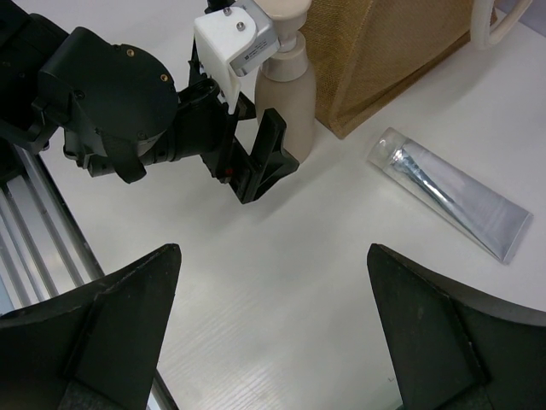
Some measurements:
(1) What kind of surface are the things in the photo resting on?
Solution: They are resting on a smooth white surface.
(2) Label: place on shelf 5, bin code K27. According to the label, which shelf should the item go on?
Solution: The item should go on shelf 5.
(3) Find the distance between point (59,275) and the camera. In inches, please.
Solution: It's 16 inches away.
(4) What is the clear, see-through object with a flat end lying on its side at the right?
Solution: A squeeze tube
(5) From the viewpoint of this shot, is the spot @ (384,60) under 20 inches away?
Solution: yes
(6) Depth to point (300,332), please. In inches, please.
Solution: It's 14 inches away.
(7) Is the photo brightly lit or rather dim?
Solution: Rather dim
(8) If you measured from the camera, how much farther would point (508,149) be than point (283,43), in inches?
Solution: 6 inches behind.
